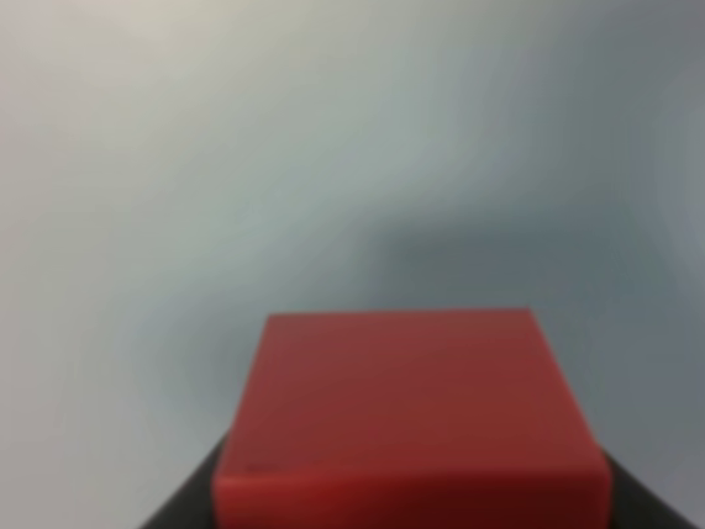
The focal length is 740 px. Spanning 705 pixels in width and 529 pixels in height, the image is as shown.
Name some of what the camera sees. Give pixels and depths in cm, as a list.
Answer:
- red cube (405, 424): 9.4 cm

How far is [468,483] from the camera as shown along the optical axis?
8.6cm

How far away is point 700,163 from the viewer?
0.16m

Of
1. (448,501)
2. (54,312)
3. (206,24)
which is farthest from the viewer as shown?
(54,312)

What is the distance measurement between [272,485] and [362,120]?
0.297 feet

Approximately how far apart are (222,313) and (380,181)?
0.155ft

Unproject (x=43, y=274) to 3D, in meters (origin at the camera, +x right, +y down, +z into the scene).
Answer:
(-0.068, 0.002, 0.166)

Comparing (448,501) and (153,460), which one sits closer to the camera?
(448,501)

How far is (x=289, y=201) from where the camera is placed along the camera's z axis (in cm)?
16.2

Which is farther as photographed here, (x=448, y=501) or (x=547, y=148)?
(x=547, y=148)

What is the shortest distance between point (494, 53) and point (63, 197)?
95mm

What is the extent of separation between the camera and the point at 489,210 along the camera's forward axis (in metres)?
0.16

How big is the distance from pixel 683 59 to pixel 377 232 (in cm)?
7.3

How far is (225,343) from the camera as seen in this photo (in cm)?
17.3

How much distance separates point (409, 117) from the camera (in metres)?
0.16

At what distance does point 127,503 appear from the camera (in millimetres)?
112

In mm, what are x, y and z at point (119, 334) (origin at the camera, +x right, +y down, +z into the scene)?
(-53, 16, 171)

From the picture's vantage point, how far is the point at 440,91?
15.5 centimetres
